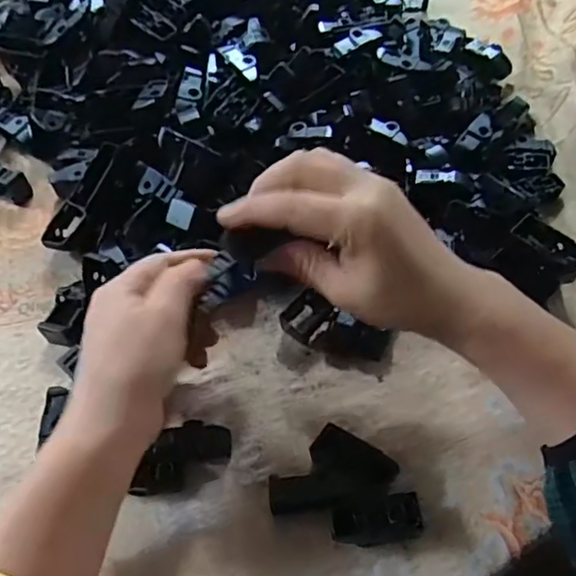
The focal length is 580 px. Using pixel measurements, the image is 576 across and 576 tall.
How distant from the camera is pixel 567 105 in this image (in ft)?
1.65

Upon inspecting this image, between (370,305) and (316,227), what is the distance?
0.05 metres

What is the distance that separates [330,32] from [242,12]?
0.249 ft

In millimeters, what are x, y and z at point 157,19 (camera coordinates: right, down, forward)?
(-101, -209, 499)

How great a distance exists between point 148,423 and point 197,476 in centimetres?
6.3

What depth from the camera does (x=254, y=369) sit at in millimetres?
371

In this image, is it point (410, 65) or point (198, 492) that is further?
point (410, 65)

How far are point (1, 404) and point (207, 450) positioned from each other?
0.453 feet

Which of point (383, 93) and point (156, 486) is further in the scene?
point (383, 93)

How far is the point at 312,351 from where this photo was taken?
0.38 metres

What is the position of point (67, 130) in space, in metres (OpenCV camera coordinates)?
(-0.170, -0.119, 0.486)

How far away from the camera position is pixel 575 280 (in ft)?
1.30

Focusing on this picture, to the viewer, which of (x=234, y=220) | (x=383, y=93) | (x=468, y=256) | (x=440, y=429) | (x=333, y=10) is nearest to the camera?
(x=234, y=220)

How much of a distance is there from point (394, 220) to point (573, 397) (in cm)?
12.8

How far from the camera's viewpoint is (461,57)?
0.52m

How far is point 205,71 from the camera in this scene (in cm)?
49.2

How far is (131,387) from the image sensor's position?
0.876ft

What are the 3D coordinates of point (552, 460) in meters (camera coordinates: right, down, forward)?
(0.145, 0.094, 0.296)

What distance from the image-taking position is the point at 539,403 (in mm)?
293

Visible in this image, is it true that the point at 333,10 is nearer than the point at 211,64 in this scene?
No

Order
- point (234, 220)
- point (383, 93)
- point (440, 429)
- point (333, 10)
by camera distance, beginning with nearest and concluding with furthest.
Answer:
point (234, 220) → point (440, 429) → point (383, 93) → point (333, 10)

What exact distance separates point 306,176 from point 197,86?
22.6cm

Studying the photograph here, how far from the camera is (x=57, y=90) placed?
0.50 metres
